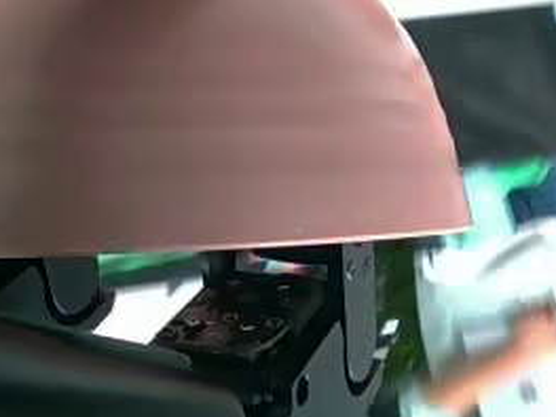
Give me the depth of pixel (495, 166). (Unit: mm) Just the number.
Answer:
925
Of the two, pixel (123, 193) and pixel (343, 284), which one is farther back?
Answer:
pixel (343, 284)
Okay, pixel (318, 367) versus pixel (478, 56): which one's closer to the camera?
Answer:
pixel (318, 367)
